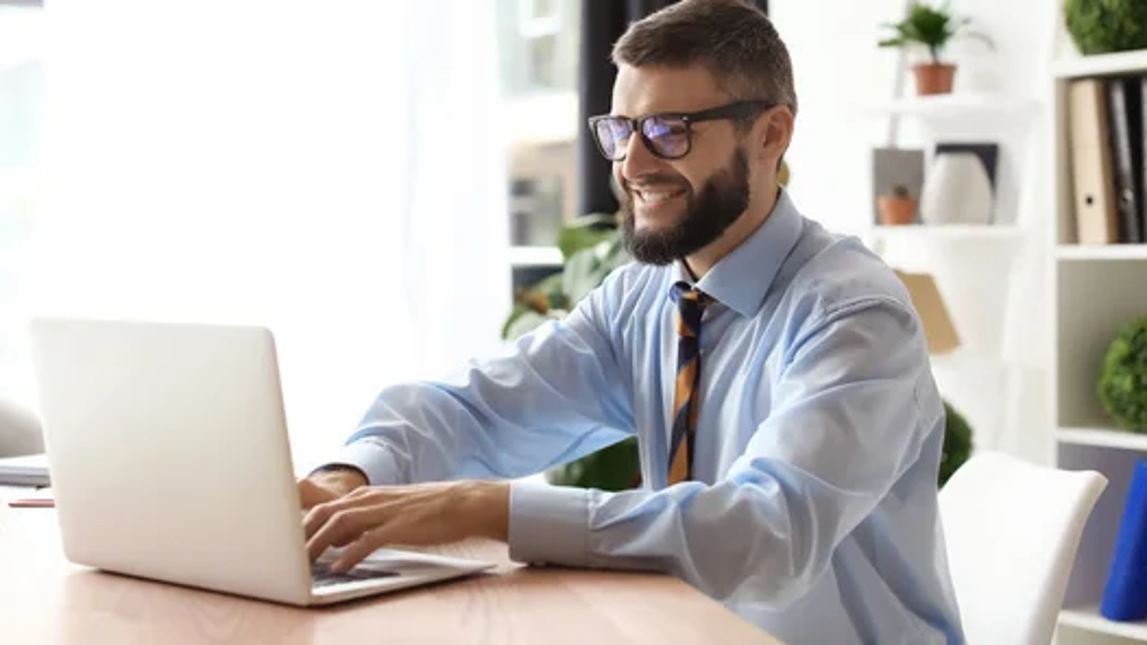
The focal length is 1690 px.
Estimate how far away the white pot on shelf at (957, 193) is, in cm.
360.9
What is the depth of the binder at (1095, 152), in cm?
322.7
